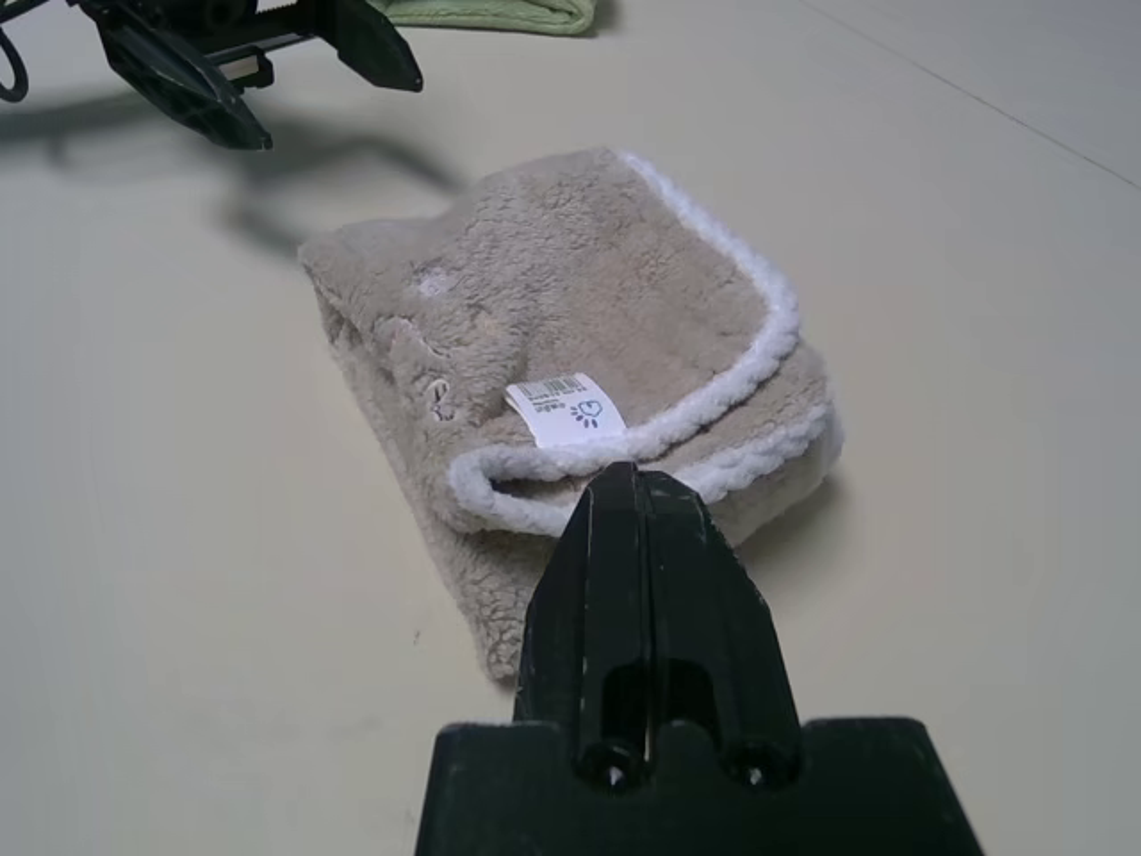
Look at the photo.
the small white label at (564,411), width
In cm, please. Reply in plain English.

Side to side, the width of the small white label at (564,411) is about 2.5 centimetres.

